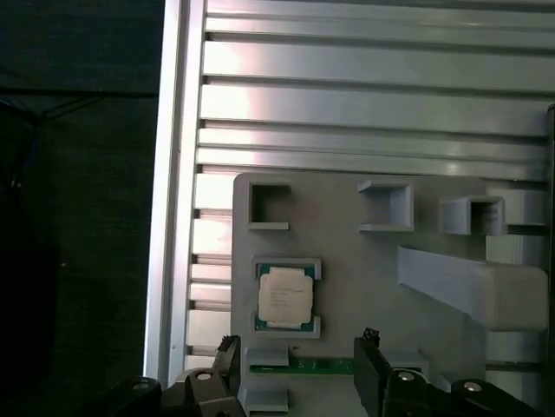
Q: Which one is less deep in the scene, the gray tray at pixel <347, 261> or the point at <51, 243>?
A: The gray tray at pixel <347, 261> is closer to the camera.
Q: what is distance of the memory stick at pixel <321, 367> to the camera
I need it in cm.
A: Around 27.2 cm.
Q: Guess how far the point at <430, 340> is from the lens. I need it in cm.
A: It's roughly 29.1 cm from the lens.
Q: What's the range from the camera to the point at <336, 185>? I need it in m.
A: About 0.295 m.
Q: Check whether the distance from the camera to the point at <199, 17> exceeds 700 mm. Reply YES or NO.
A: NO.
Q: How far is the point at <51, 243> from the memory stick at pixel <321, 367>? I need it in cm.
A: Just about 118.0 cm.
